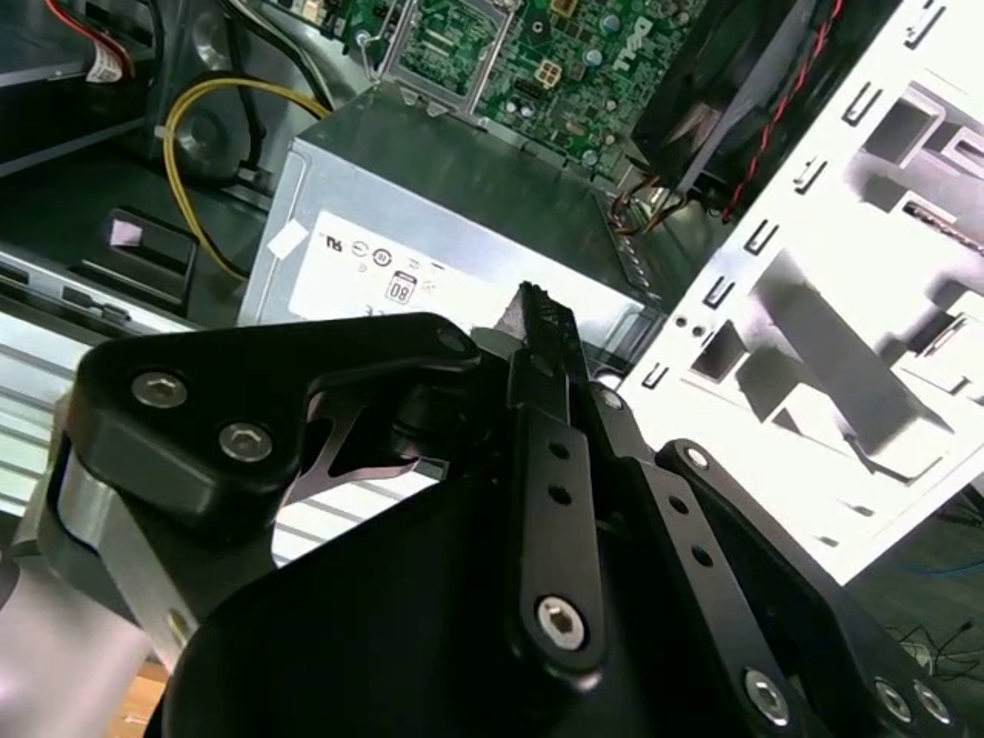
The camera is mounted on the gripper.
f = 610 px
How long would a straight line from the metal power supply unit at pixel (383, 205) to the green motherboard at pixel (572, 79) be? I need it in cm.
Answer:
15.9 centimeters
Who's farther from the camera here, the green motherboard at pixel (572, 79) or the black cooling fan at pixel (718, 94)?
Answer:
The green motherboard
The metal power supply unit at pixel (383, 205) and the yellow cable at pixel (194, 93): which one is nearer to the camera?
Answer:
The metal power supply unit
